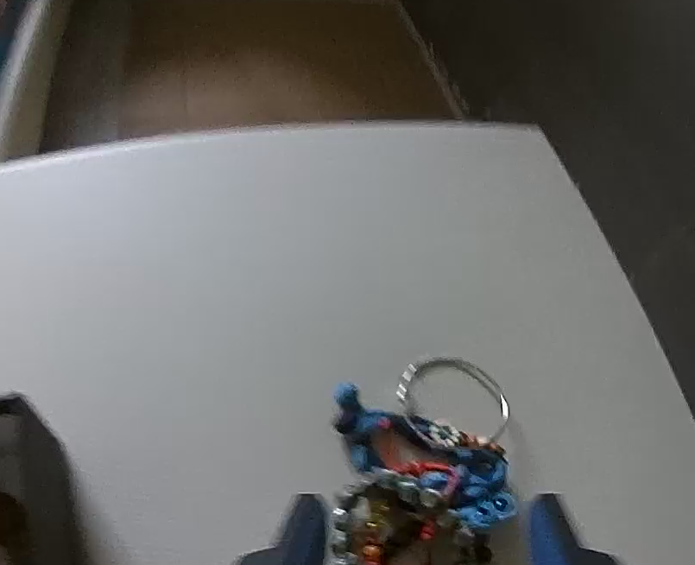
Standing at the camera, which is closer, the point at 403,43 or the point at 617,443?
the point at 617,443

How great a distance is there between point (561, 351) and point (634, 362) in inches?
2.05

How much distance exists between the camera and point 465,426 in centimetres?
23.2

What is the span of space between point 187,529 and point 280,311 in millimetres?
105

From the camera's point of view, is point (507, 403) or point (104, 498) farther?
point (507, 403)

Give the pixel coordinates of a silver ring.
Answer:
[454,391]

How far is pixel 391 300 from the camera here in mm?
260

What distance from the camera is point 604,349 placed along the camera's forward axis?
27.4 centimetres

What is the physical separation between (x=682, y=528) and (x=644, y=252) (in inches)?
21.92

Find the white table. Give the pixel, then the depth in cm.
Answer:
(212, 288), 24.2 cm

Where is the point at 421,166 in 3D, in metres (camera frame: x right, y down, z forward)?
(0.043, -0.071, 0.317)

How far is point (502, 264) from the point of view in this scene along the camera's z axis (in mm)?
289

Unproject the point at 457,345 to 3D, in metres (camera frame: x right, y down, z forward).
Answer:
(0.053, 0.031, 0.254)

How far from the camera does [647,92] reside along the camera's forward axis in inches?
25.51

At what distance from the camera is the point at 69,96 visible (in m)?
0.89

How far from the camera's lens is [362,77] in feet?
3.60

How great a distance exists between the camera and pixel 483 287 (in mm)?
278

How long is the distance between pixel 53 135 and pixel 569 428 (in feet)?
3.11

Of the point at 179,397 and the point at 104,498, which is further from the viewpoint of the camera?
the point at 179,397
